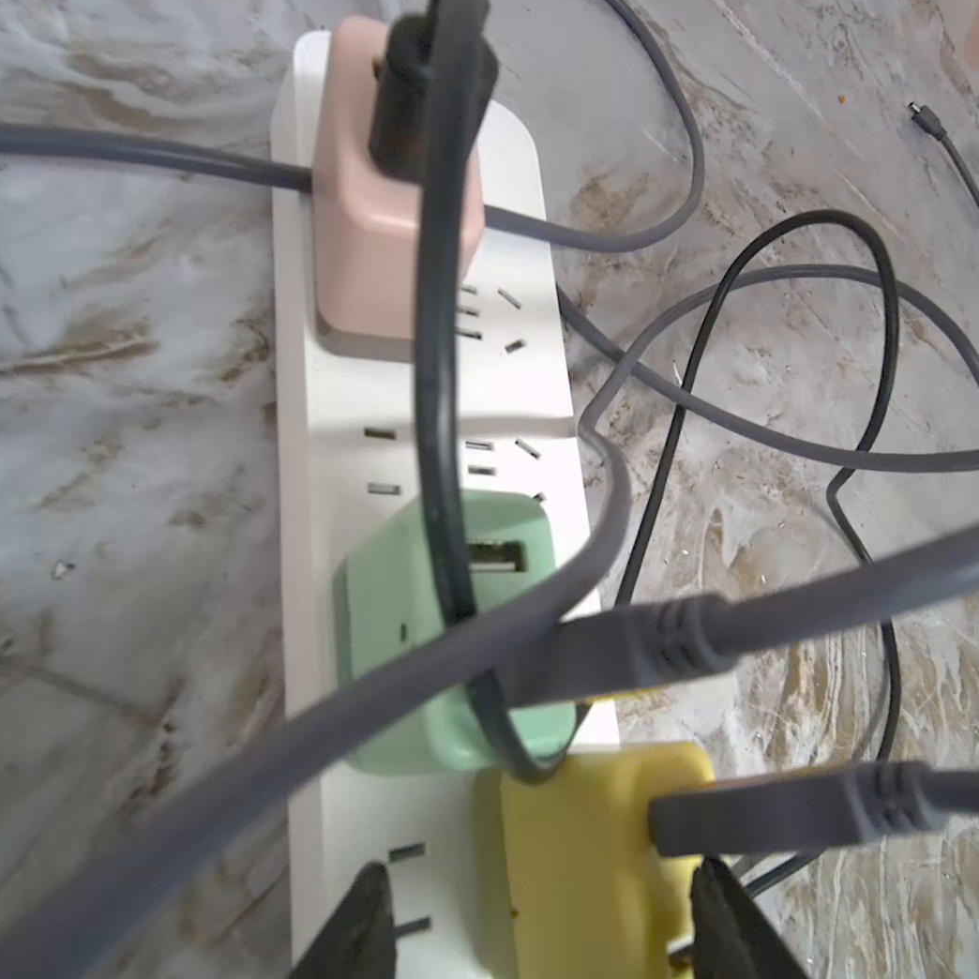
For a straight-on approach to the grey plug at (x=773, y=815), shift the end effector 0.029 m right and 0.022 m up.
In the gripper frame, the vertical correction needed to align with the yellow adapter at (x=585, y=926) is 0.007 m down.
